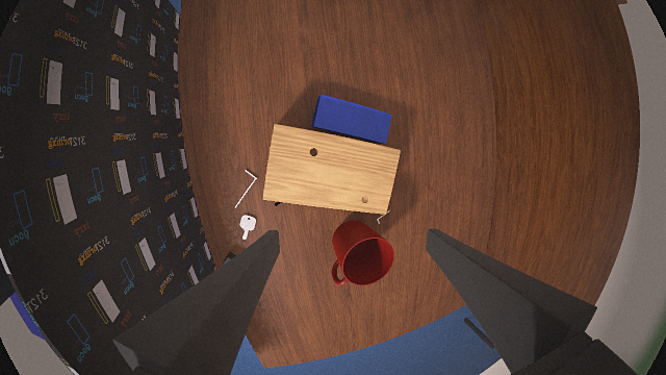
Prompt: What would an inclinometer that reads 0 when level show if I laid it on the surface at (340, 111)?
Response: 0°

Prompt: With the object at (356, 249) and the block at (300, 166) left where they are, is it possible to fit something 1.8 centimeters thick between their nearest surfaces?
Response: yes

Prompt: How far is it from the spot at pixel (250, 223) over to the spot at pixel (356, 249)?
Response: 21.2 centimeters

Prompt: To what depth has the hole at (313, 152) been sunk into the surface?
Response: 1.4 centimeters

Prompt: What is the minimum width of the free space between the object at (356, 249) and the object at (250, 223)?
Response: 14.6 centimeters

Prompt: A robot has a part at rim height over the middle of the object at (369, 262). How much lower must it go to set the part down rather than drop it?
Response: 9.2 centimeters

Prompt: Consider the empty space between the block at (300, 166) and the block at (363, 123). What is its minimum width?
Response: 0.7 centimeters

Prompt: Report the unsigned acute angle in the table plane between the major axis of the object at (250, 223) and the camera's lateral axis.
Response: 70°

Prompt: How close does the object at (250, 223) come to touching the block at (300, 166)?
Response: 5.7 centimeters

